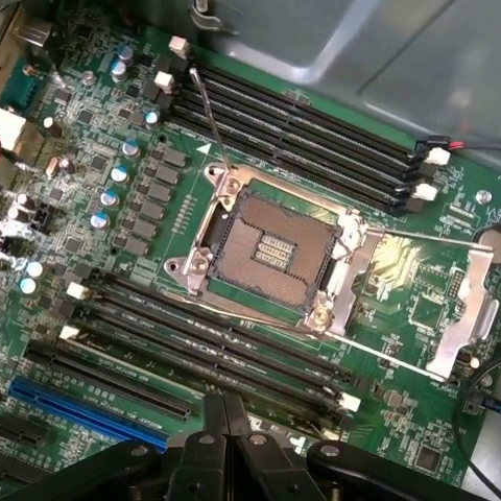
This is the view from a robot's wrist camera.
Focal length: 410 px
The width across the processor chip @ x=275, y=249 works out to 5.7 cm.
